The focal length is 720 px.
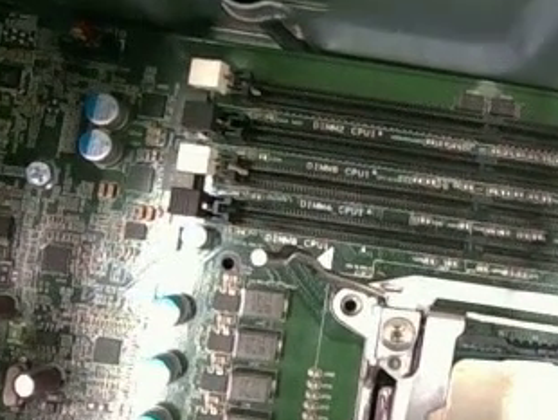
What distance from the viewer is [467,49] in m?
0.174

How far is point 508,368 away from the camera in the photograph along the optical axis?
168 millimetres

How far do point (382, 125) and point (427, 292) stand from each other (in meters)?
0.044

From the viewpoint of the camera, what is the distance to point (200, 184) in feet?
0.569

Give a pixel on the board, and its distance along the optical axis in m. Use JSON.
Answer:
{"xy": [71, 325], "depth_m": 0.188}

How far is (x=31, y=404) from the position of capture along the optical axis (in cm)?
18.7

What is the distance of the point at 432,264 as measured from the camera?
0.585 ft

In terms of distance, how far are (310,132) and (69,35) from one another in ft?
0.197

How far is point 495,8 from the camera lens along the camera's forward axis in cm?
14.7

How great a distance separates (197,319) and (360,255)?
0.145 feet

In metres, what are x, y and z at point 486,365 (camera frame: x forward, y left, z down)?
(0.169, -0.051, 0.038)

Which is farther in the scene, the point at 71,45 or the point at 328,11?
the point at 71,45

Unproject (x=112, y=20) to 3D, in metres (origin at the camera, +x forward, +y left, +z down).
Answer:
(0.191, 0.042, -0.048)

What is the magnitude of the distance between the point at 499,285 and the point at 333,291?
0.042 metres

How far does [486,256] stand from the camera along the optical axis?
0.580ft

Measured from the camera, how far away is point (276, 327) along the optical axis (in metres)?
0.181
